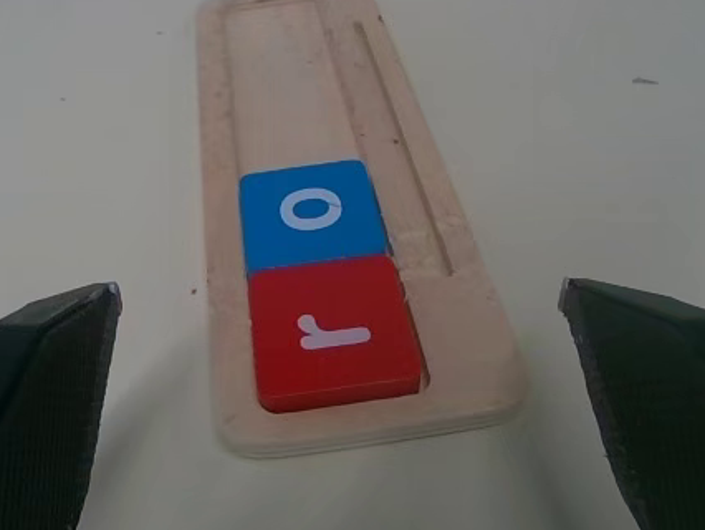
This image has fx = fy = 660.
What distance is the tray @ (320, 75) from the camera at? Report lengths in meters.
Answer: 0.194 meters
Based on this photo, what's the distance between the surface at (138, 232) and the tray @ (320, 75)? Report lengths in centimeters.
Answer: 7.5 centimeters
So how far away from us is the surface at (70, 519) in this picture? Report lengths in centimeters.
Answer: 7.7 centimeters
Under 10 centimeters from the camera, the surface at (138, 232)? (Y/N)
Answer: N
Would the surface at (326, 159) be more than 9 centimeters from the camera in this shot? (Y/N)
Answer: Y
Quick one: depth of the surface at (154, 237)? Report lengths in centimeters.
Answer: 15.8 centimeters
